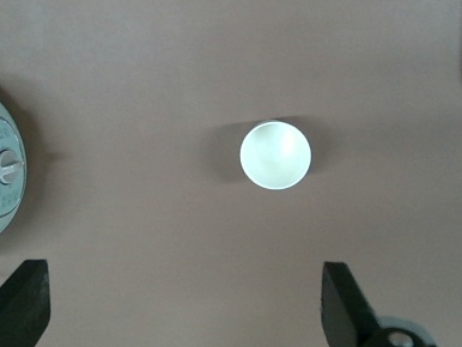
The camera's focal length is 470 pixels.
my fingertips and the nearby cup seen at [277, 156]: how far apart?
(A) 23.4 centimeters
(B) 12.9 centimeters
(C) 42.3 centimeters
C

